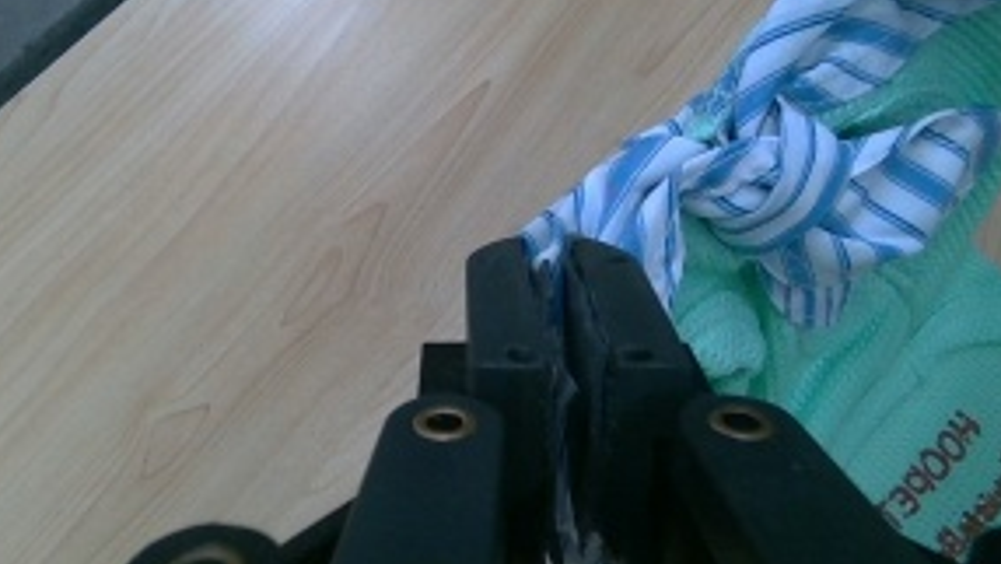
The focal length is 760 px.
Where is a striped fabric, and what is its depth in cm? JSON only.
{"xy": [824, 204], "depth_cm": 10.6}
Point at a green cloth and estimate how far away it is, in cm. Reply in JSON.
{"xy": [981, 408], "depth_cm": 22.0}
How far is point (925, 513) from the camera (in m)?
0.212
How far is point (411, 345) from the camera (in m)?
0.268
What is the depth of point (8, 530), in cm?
25.2
